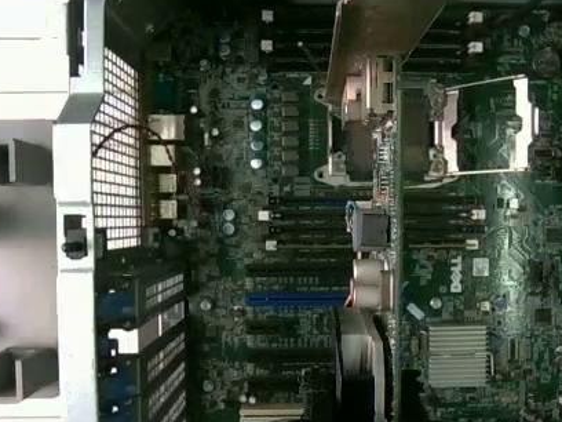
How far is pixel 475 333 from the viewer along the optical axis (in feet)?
1.227

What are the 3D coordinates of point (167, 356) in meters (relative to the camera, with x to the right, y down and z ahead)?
(-0.070, 0.090, 0.339)

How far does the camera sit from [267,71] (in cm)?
38.9

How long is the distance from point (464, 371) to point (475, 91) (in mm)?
200

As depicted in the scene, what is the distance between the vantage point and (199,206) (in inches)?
15.25

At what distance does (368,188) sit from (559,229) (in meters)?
0.142

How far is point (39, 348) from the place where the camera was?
0.415 meters

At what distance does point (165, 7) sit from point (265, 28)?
73mm

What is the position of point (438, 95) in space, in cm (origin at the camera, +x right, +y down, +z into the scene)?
(11.1, -8.1, 37.7)

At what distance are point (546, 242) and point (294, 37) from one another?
23.1 centimetres

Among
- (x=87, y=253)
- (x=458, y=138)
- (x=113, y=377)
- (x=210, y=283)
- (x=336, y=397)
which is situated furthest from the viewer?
(x=210, y=283)

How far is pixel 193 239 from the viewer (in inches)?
15.48

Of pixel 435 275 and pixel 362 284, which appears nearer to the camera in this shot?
pixel 362 284

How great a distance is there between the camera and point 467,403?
14.80 inches

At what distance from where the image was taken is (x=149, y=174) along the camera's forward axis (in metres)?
0.368

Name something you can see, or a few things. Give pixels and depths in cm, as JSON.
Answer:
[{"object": "gpu", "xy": [367, 310], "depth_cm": 14.5}]

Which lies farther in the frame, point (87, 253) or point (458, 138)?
point (458, 138)

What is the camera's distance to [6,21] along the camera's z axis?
426 millimetres
